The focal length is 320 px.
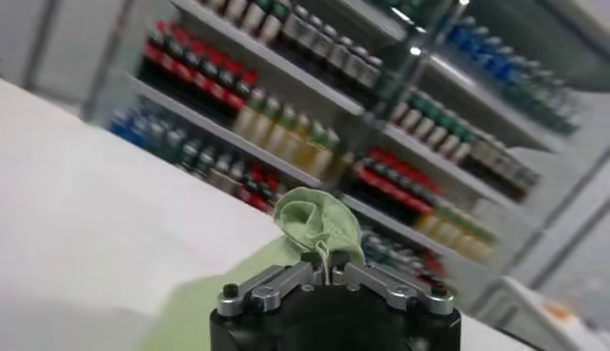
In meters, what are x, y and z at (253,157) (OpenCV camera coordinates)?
(-0.249, -0.109, 1.507)

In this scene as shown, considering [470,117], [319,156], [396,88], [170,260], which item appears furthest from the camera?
[470,117]

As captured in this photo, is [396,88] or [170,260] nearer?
[170,260]

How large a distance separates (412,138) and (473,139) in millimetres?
306

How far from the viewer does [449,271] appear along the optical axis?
1819 mm

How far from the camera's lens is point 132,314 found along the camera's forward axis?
305 millimetres

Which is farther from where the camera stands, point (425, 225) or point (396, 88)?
point (425, 225)

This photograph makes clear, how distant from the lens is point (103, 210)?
40.0 centimetres

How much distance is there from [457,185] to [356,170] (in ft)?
2.815

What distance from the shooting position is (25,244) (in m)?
0.305

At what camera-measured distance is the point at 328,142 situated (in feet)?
4.468

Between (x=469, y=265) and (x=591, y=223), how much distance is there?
5.147ft

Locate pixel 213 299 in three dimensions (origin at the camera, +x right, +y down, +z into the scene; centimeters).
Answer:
(-11.0, 14.2, 37.8)

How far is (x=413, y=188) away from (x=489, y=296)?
65.7 cm

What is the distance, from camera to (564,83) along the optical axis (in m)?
1.556

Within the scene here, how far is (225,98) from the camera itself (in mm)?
1251

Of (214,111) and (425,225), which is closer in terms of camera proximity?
(214,111)

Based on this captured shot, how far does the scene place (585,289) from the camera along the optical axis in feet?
4.257

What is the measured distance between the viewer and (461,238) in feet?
5.059

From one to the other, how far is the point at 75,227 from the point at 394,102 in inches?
43.55

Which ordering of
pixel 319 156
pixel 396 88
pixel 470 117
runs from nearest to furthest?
pixel 396 88 → pixel 319 156 → pixel 470 117

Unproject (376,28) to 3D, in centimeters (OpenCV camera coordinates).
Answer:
(29.5, -62.4, 128.3)

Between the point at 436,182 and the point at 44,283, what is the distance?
180.8 centimetres
